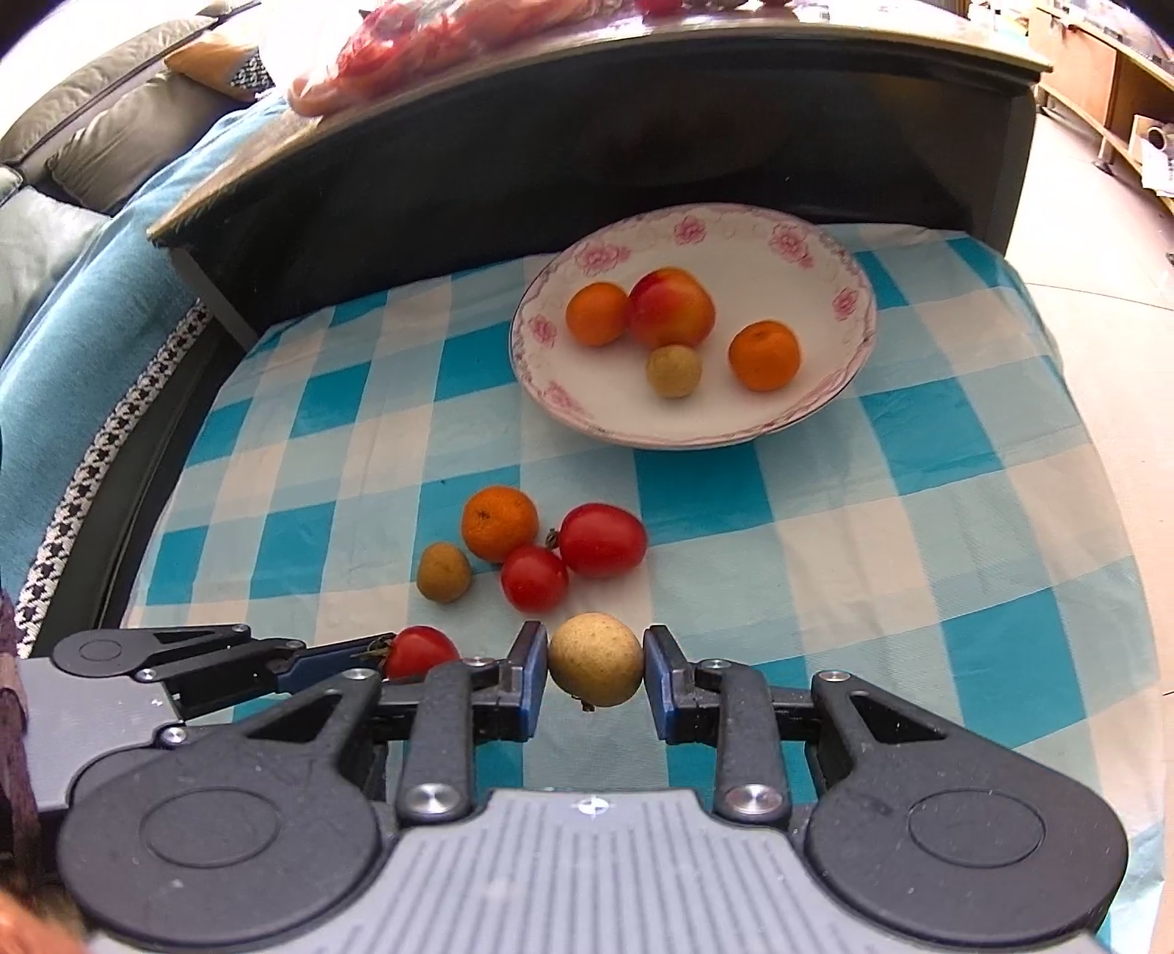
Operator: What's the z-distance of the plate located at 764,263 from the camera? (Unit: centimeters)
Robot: 27.8 centimeters.
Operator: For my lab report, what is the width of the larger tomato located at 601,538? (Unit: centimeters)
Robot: 3.6 centimeters.
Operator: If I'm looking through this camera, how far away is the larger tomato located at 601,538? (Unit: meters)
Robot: 0.211 meters.
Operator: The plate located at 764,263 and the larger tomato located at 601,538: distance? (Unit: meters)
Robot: 0.190 meters.
